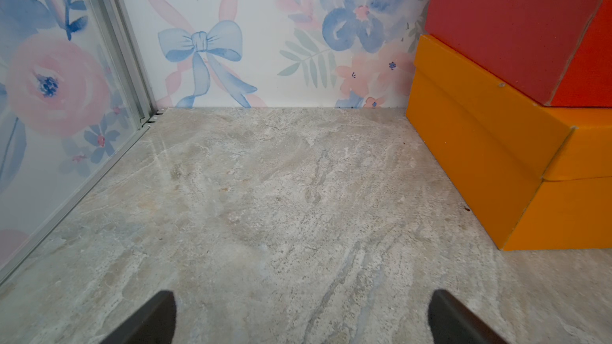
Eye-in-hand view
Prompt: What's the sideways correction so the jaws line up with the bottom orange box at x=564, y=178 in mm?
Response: right by 182 mm

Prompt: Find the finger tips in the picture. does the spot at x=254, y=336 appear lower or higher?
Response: lower

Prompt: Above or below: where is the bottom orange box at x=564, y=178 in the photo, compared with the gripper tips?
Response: above

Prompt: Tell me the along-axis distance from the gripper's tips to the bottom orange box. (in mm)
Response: 95 mm

